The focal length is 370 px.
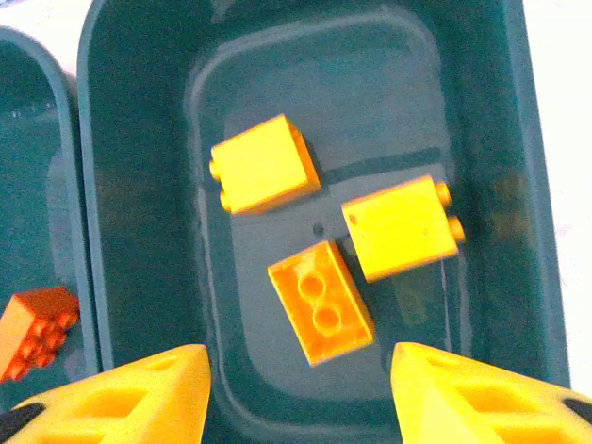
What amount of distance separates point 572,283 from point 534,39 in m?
0.112

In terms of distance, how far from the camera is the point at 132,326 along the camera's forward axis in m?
0.160

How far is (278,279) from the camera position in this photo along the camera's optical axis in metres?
0.172

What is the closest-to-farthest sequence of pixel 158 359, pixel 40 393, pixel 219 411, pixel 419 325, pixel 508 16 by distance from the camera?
pixel 158 359
pixel 508 16
pixel 419 325
pixel 219 411
pixel 40 393

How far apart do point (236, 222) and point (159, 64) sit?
0.088 meters

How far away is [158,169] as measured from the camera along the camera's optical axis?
185 mm

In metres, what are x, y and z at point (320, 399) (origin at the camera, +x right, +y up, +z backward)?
(0.013, -0.093, -0.192)

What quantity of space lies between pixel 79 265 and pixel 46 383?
0.141 metres

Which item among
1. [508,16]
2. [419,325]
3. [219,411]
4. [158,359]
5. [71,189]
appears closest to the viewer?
[158,359]

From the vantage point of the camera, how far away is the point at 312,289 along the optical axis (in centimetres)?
16.9

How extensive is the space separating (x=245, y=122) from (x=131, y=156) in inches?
2.47

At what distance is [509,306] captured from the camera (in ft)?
0.441

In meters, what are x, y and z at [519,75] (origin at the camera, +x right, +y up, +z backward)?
(0.068, 0.045, -0.113)

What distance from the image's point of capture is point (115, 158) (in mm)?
160

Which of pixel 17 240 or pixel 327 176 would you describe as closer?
pixel 327 176

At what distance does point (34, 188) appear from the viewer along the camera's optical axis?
9.40 inches

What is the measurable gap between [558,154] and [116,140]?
198mm

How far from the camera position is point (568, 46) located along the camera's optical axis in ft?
0.545

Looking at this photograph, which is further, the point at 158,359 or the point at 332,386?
the point at 332,386

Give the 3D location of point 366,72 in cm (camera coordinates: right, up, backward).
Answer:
(3.5, 7.5, -18.5)

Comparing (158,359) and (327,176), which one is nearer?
(158,359)

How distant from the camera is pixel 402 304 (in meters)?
0.181

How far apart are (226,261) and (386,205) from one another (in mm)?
96
